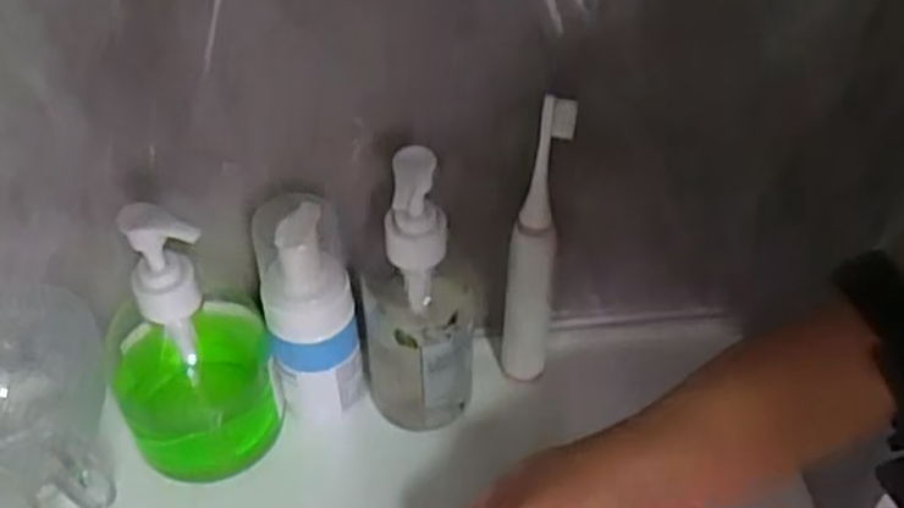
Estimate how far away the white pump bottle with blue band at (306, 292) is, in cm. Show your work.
Edge pixels: (284, 195), (329, 419)
True size ≈ 12.3 cm
Size in the image = √((329 − 284)² + (419 − 195)²) = 228 px
Focal length ≈ 920 px
Depth = focal length × true size / size in the image = 920 × 12.3 / 228 = 49.6 cm
